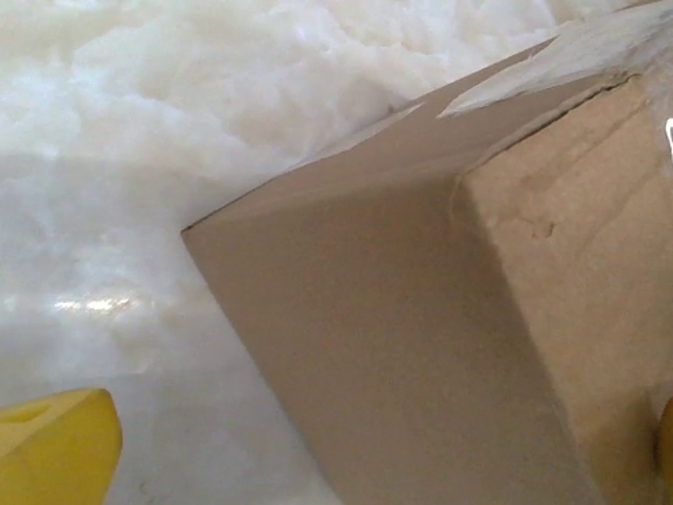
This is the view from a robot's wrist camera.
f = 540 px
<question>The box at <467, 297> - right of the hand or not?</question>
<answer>Yes</answer>
